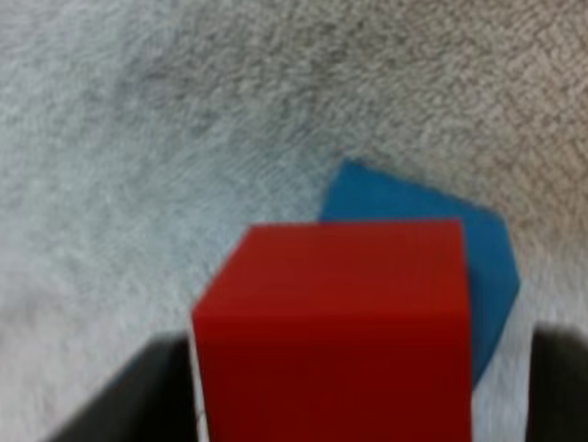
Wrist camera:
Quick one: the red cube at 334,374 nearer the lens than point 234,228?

Yep.

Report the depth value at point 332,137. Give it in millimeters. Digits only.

182

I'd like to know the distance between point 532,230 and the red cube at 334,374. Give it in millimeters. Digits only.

97

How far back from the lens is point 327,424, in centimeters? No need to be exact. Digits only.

11

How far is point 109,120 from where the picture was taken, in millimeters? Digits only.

187

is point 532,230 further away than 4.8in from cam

Yep.

